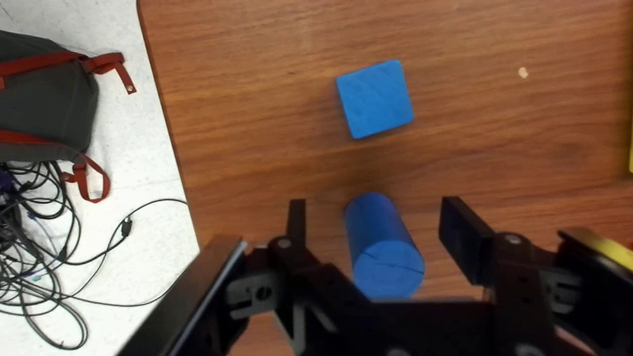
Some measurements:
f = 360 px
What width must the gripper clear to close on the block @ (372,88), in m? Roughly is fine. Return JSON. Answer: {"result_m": 0.03}
